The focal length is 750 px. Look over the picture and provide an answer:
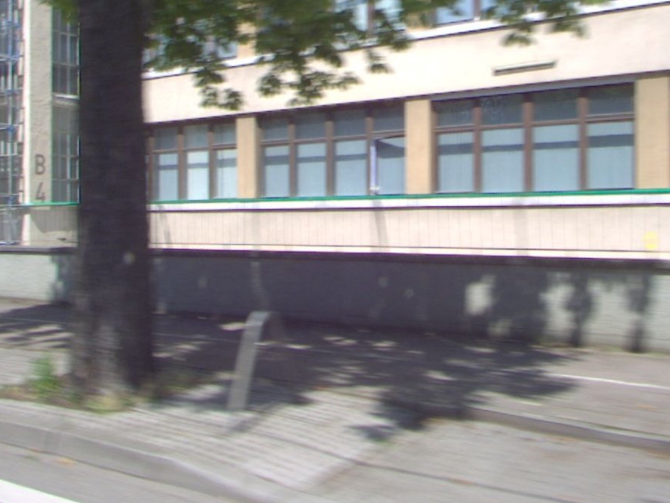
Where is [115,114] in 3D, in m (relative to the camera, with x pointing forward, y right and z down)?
(6.22, -1.82, -1.10)

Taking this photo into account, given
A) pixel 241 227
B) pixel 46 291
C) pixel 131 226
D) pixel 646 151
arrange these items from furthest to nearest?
1. pixel 241 227
2. pixel 646 151
3. pixel 46 291
4. pixel 131 226

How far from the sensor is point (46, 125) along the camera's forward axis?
23376 mm

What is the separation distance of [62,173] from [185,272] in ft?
47.3

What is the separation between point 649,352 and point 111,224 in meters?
5.56

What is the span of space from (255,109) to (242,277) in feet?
40.1

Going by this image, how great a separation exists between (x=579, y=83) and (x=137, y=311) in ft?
44.9

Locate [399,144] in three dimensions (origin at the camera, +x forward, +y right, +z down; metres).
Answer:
(20.27, 1.77, -2.82)

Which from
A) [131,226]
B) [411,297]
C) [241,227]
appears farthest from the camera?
[241,227]

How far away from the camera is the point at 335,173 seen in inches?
844

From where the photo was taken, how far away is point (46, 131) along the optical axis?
23386mm

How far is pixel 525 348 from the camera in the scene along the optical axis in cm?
825

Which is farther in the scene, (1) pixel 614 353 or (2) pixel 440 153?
(2) pixel 440 153

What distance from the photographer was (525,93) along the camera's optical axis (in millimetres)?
17836

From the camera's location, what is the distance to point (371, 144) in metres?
20.4

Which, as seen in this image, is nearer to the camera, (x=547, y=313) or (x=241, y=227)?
(x=547, y=313)

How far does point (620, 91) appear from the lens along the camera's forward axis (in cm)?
1691

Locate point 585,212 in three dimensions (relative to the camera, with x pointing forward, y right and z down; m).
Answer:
(16.97, 5.76, -0.85)

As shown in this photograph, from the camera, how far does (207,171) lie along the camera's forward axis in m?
24.1

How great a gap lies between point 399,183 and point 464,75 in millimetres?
3371

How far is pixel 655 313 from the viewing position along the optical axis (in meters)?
7.78

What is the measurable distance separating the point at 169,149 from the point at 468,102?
1053 cm

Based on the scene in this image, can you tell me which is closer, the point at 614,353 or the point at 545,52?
the point at 614,353
